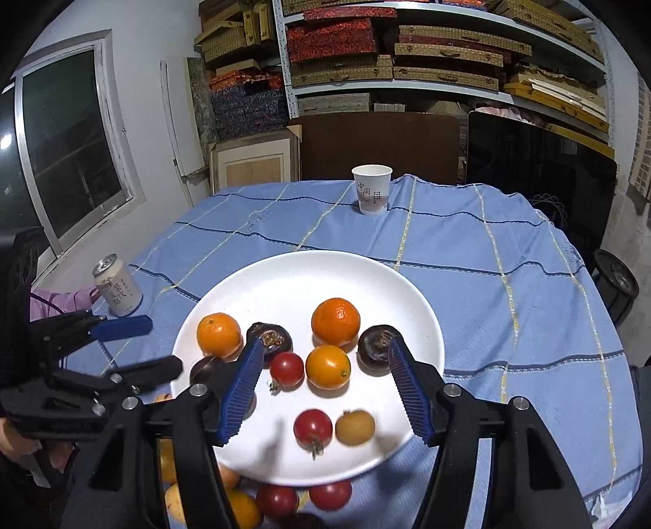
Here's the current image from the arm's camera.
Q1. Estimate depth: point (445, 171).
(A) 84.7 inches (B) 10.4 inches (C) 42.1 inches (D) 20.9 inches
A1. C

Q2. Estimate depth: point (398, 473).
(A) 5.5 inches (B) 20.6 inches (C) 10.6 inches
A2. A

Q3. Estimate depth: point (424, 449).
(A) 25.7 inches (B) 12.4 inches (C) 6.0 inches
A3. C

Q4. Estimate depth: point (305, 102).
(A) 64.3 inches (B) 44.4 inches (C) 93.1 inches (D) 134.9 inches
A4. B

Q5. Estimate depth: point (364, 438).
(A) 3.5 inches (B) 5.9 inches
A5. B

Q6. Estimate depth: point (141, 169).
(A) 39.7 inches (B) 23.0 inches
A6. A

